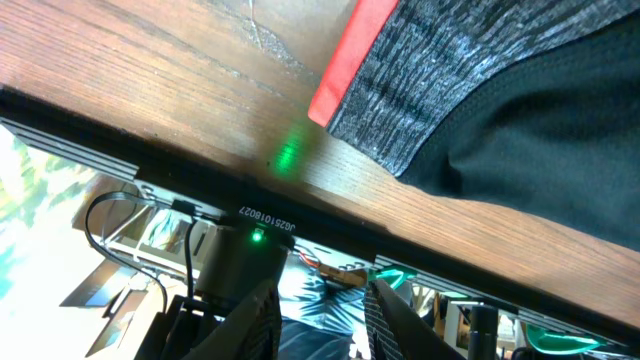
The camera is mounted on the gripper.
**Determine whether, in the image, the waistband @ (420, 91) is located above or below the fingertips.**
above

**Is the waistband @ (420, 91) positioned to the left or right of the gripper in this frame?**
right

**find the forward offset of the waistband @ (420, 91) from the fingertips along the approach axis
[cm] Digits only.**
4.3

